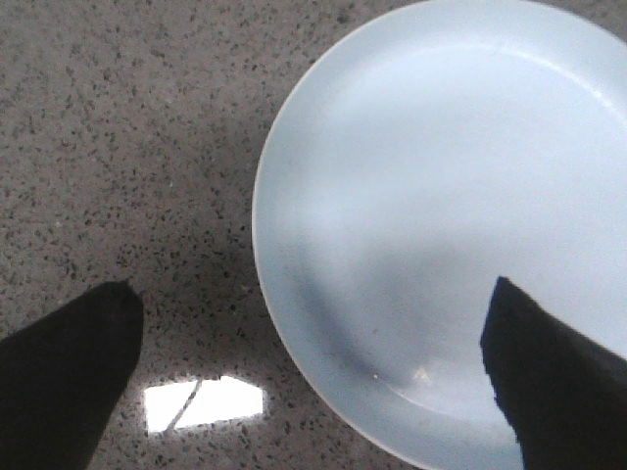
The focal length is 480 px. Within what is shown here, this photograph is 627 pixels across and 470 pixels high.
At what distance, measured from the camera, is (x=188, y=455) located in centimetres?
18.5

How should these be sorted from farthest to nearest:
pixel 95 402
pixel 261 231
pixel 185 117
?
pixel 185 117, pixel 261 231, pixel 95 402

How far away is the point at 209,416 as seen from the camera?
0.188m

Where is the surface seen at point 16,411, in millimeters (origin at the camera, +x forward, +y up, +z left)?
(64, -26, 40)

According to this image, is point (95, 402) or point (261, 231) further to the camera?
point (261, 231)

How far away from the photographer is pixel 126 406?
0.616 feet

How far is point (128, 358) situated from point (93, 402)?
12 mm

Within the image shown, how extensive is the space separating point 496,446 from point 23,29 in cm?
25.9

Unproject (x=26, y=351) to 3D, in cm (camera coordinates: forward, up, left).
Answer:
(7.0, -2.0, 4.1)

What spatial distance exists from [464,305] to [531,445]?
0.115 meters

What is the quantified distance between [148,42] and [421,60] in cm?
12.0

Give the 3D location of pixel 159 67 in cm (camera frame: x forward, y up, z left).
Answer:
(21.0, 6.3, 6.7)

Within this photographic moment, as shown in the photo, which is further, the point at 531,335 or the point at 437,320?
the point at 437,320

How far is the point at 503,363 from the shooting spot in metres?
0.093

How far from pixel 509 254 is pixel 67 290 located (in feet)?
0.591

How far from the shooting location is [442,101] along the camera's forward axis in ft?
0.690

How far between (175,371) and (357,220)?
0.308 ft

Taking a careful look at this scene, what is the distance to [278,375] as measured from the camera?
190 millimetres

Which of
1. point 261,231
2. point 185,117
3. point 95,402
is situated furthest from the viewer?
point 185,117

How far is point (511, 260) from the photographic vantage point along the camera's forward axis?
0.199 m

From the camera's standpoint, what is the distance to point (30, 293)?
19.2 centimetres

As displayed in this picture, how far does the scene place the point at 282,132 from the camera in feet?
0.641
